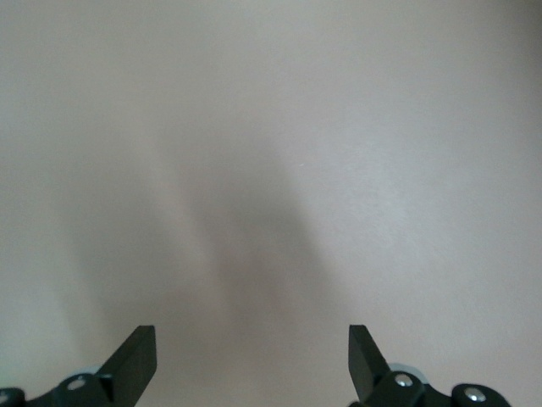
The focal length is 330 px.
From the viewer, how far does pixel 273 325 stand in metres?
0.338

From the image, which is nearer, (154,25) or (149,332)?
(149,332)

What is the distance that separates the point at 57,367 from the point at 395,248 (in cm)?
39.5

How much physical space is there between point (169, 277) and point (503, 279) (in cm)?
33.1

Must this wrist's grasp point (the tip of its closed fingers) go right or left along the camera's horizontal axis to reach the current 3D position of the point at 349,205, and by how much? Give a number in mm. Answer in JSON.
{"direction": "right", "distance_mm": 85}

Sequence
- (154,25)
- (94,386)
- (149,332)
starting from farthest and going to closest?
(154,25) > (149,332) > (94,386)

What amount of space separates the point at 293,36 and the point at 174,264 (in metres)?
0.267

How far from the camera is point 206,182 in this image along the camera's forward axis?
346 mm

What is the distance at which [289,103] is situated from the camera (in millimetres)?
332

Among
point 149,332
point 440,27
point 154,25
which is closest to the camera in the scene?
point 149,332

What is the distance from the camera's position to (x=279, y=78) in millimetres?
332

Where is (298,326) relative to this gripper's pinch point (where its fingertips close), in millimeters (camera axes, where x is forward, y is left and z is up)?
(170, -36, -59)

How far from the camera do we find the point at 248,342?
0.341m

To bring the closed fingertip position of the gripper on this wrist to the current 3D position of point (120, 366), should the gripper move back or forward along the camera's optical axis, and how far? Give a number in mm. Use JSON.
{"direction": "back", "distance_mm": 47}

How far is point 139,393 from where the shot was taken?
0.439 ft

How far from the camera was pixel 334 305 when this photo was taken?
12.98 inches

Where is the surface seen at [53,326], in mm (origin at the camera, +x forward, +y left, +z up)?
(370, 250, -135)

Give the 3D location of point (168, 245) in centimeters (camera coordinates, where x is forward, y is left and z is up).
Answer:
(35.2, 11.3, -4.1)

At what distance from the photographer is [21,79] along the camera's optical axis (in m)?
0.373

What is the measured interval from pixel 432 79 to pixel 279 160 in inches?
6.47

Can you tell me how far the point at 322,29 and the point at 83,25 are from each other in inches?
10.37

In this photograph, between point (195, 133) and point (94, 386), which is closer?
point (94, 386)

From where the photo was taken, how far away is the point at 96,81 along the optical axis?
360mm

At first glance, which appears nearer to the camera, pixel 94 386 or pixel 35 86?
pixel 94 386

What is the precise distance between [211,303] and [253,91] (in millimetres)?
224

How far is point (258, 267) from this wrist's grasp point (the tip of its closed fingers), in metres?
0.176

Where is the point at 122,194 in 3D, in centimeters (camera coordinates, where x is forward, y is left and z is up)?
(35.8, 16.6, 1.4)
